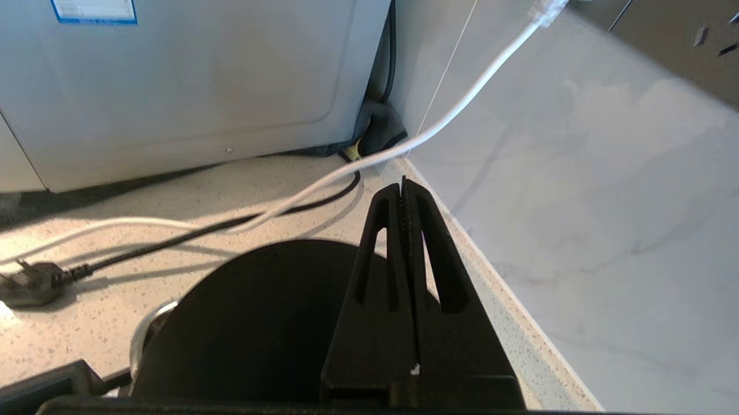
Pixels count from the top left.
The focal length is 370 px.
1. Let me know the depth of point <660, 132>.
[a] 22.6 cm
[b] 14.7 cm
a
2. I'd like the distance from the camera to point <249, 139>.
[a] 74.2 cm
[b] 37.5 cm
b
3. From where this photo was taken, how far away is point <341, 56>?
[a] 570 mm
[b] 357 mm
b
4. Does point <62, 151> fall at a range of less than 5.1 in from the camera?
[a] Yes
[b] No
b
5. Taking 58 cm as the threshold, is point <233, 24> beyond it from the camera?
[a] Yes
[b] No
b
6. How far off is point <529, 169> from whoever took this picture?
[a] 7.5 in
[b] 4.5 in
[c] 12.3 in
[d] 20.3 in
c
